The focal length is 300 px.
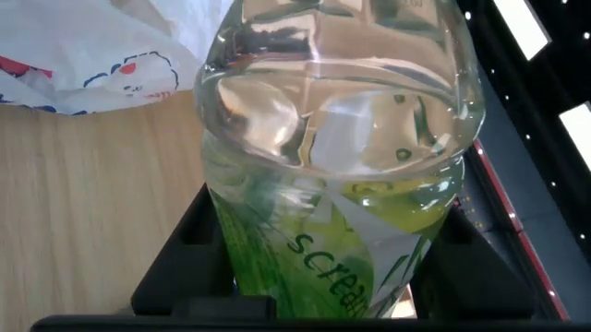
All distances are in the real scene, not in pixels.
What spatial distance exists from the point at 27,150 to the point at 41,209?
0.105 feet

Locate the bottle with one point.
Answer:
(342,158)

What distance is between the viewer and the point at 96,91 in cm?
16.7

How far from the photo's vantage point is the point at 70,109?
158 mm

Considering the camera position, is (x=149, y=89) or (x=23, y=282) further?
(x=149, y=89)

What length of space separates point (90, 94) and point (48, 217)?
0.222ft

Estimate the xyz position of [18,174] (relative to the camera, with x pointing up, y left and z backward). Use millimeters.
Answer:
(-3, 133, -143)

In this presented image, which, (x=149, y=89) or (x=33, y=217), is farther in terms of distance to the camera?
(x=149, y=89)

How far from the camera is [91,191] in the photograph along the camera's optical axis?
0.176 metres

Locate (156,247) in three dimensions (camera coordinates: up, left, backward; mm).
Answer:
(-54, 95, -204)

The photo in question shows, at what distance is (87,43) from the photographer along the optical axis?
143mm

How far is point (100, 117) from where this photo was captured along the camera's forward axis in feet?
0.674

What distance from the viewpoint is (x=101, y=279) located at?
6.27 inches

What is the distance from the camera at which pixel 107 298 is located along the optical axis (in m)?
0.158

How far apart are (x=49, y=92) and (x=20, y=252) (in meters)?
0.073

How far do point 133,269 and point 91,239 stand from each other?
0.101 feet

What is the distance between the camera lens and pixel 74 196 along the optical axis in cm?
16.4
